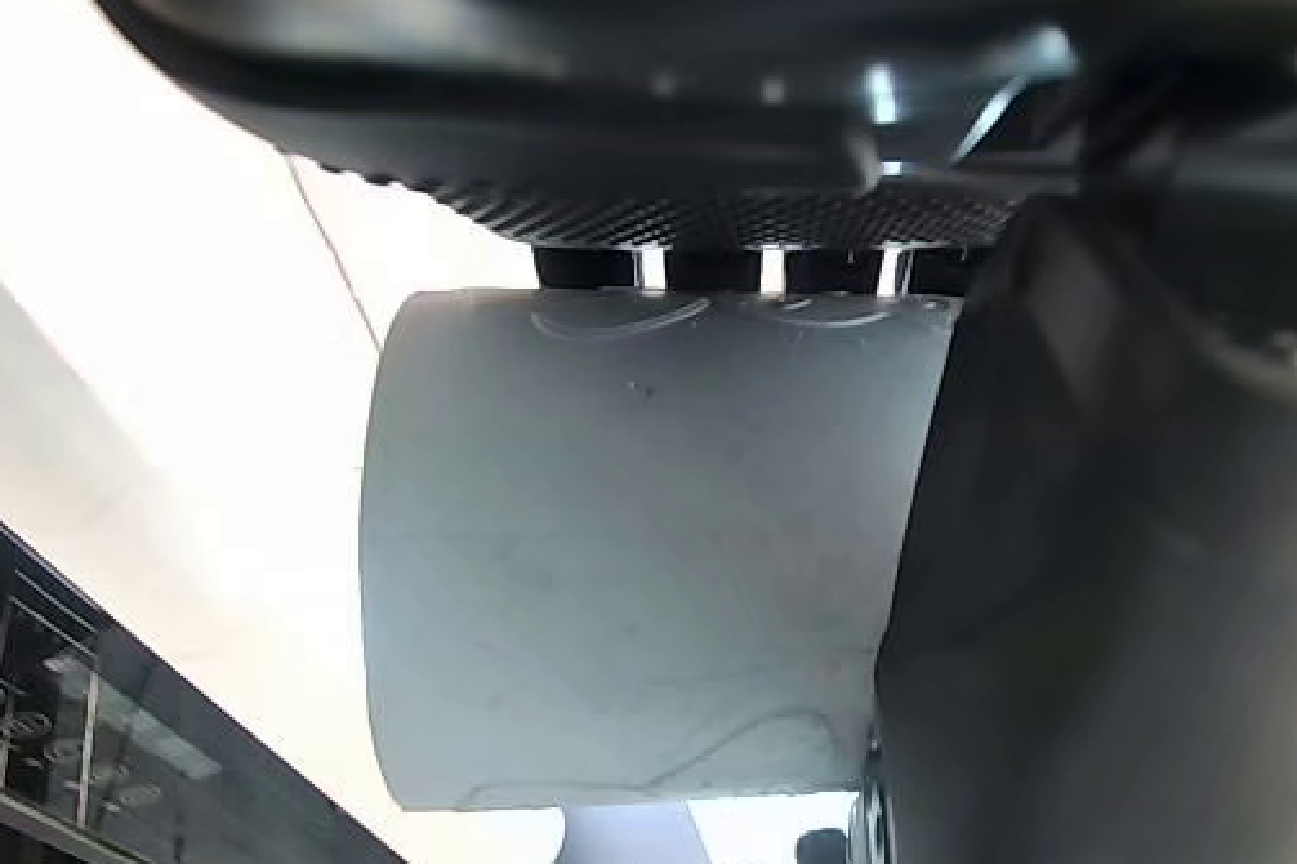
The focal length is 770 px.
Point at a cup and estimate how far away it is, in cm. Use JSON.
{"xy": [640, 555], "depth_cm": 8.1}
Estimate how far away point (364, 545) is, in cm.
7.9
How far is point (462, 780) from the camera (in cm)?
8.4
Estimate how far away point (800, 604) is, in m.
0.081
